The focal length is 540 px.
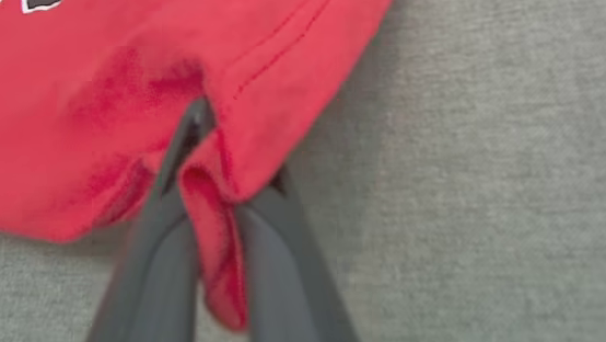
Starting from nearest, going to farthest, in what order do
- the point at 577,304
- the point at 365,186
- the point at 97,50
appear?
the point at 577,304, the point at 365,186, the point at 97,50

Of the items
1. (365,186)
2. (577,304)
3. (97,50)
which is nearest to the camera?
(577,304)

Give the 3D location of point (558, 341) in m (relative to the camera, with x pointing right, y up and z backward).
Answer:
(0.051, -0.034, -0.121)

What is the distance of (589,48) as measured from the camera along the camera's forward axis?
0.144m

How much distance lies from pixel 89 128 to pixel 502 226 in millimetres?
116

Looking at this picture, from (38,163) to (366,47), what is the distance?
10.7 centimetres

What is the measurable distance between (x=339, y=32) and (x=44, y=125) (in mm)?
101

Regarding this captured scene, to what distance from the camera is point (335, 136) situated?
0.496 ft

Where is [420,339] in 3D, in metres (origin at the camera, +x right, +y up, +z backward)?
(0.025, -0.036, -0.127)

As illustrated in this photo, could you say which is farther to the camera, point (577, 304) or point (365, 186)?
point (365, 186)

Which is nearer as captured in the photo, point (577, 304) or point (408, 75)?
point (577, 304)

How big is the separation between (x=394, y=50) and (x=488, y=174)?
0.147ft

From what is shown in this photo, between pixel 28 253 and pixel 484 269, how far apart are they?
13.0 cm

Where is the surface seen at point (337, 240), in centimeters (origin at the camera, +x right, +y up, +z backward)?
(0.8, -1.7, -14.0)

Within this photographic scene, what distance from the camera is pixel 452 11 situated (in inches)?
6.24

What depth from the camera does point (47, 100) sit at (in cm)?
17.3

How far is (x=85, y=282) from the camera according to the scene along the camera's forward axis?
0.153m

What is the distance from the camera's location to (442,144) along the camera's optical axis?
143 mm

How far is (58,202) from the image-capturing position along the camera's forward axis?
0.491 ft

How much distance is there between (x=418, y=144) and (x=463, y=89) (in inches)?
0.79

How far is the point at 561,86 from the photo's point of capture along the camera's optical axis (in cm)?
14.2

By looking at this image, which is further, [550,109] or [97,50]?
[97,50]

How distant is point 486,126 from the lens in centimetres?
14.2
